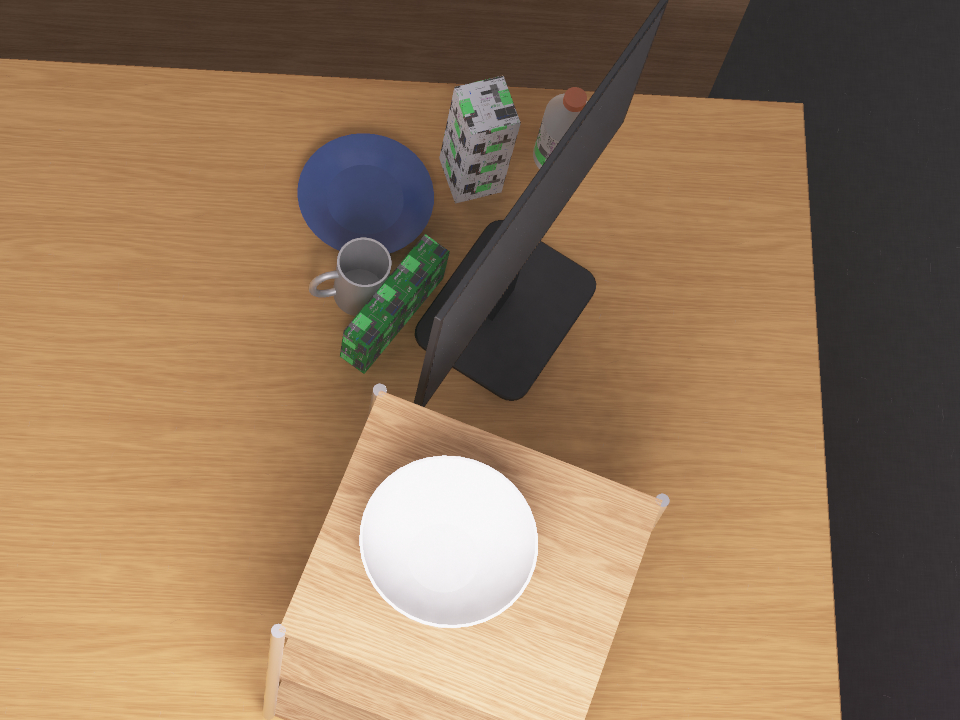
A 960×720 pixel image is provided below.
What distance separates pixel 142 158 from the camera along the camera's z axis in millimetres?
2945

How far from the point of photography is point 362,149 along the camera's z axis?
297.4 centimetres

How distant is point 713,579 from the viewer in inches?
110.89

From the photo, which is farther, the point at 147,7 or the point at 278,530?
the point at 147,7

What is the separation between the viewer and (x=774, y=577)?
282.7 cm

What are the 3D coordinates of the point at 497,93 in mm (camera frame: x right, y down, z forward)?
(22, -339, 2815)

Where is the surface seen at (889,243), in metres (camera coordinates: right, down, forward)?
(0.692, -0.197, 3.734)

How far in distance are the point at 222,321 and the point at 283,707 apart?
1.700ft

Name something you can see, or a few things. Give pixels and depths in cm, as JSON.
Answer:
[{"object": "plate", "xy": [365, 192], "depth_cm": 296.0}]

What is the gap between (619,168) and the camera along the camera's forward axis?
9.916 ft

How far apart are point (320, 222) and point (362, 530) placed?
2.355ft

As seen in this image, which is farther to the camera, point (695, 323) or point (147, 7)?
point (147, 7)

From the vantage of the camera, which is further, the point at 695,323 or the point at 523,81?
the point at 523,81

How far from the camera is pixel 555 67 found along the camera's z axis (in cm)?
370.2

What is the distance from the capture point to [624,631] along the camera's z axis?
9.112ft

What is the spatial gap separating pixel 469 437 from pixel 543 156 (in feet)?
2.143

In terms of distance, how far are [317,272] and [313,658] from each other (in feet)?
1.986

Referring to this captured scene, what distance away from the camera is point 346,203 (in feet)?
9.680
